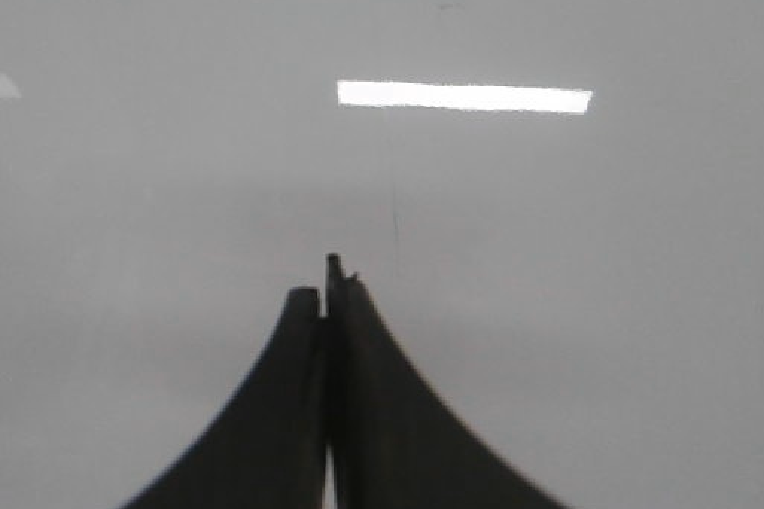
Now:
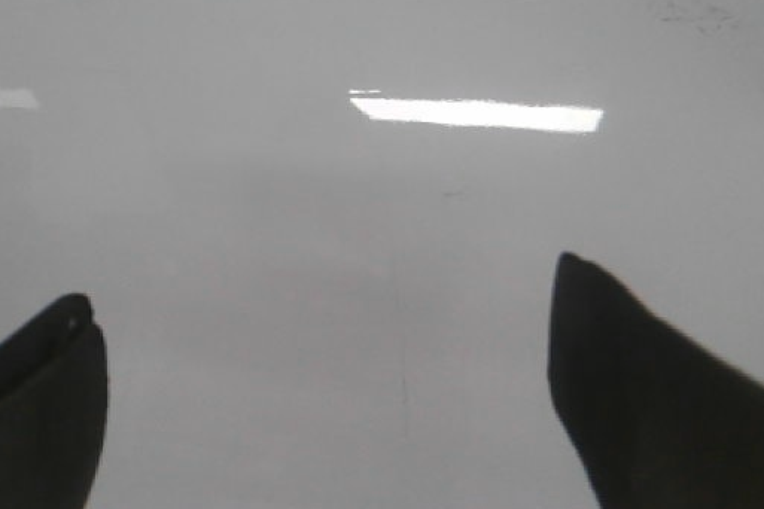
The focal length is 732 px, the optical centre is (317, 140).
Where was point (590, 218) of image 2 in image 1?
[602, 24]
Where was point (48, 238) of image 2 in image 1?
out of view
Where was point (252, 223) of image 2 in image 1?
[221, 47]
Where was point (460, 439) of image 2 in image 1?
[458, 277]
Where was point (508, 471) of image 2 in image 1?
[512, 310]
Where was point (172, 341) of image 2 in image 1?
[133, 181]
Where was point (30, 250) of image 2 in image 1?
out of view
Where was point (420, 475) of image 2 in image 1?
[413, 319]
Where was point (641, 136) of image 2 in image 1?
out of view
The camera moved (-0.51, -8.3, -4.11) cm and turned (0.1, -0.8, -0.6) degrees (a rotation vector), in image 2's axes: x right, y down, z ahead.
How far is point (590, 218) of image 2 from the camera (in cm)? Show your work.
In image 1: (602, 24)
Lens distortion: small
Without the rotation = (602, 24) rotated by (-0.1, 0.8, 0.6) degrees = (615, 28)
Parallax in y = 28 − 218 = -190 px
Pixels from centre = 28 − 140 = -112 px
Depth = (focal length × move down − pixels from centre × move ahead) / parallax = (732 × (-8.3) − (-112) × (-4.11)) / (-190) = (-6075.6 − 460.32) / (-190) = -6535.92 / (-190) = 34.4 cm
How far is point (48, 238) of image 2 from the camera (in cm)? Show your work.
In image 1: out of view, so can't triangulate
Depth ≈ 38.1 cm
